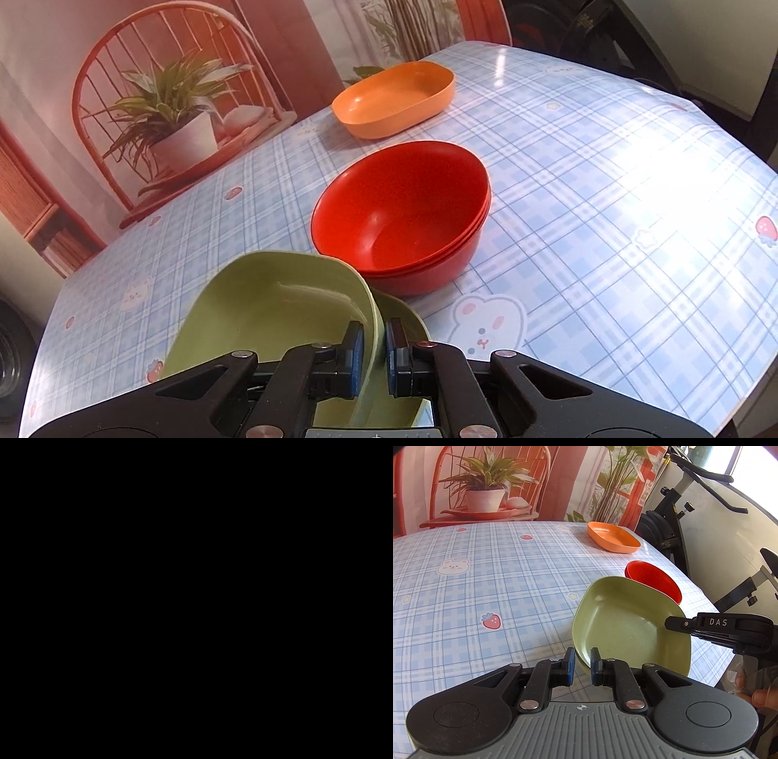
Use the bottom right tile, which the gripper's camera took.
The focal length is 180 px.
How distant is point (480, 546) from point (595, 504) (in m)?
0.56

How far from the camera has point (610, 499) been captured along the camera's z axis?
684 millimetres

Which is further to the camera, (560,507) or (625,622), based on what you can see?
(560,507)

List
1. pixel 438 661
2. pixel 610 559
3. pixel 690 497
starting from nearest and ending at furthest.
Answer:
pixel 438 661
pixel 610 559
pixel 690 497

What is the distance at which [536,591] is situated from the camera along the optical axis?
11.01 inches

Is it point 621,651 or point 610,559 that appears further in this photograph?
point 610,559

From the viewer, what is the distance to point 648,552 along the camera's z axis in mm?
534

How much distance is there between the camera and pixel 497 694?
0.06m

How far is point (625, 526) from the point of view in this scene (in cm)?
81.5

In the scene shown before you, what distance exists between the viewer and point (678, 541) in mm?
752

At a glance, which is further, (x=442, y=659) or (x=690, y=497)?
(x=690, y=497)

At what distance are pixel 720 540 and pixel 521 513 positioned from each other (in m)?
1.04

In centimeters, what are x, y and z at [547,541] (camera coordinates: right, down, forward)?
(-7.9, -15.5, 40.0)

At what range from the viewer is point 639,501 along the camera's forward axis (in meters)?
0.73

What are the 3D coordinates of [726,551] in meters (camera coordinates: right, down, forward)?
(0.828, -0.316, 0.726)

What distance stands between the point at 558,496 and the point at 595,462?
8.11 inches

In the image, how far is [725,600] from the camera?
58.7 centimetres

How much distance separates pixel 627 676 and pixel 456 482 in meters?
0.67

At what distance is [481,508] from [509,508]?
107 mm

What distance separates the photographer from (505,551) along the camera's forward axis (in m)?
0.33

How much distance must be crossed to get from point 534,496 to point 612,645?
24.11 inches

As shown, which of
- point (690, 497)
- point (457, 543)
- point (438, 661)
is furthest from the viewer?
point (690, 497)

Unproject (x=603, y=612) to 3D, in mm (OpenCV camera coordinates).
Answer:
(26, 6, 205)
